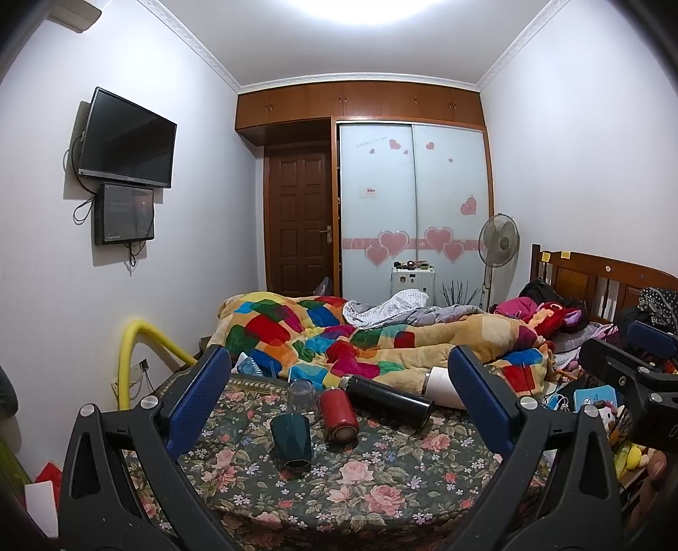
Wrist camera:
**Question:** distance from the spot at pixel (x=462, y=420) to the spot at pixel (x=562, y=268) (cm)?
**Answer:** approx. 133.6 cm

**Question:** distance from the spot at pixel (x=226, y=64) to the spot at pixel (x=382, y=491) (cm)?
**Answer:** approx. 273.7 cm

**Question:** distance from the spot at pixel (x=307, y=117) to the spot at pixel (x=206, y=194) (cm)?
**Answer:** approx. 117.9 cm

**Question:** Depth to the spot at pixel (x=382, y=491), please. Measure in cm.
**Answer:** approx. 29.0 cm

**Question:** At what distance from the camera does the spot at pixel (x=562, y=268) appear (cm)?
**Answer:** approx. 112.8 cm

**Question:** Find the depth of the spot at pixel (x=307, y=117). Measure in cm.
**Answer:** approx. 213.9 cm

